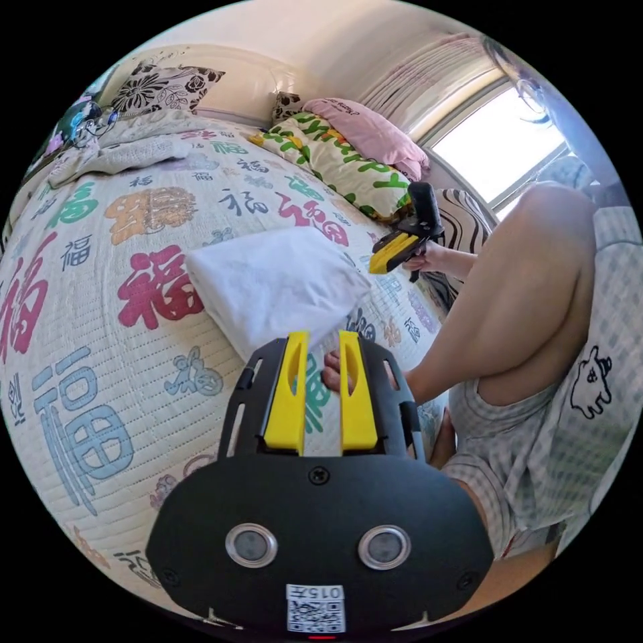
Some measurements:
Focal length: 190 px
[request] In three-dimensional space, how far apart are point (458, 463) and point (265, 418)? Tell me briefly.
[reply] It comes to 0.370 meters.
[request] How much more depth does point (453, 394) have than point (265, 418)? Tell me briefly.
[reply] 0.247 meters, approximately.
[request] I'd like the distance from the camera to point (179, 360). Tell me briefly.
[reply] About 0.158 meters.
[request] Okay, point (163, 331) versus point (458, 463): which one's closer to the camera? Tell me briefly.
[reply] Point (163, 331) is nearer the lens.
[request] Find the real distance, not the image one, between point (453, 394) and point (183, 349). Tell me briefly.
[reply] Looks like 0.452 meters.
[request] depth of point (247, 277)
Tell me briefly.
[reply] The depth is 0.189 meters.
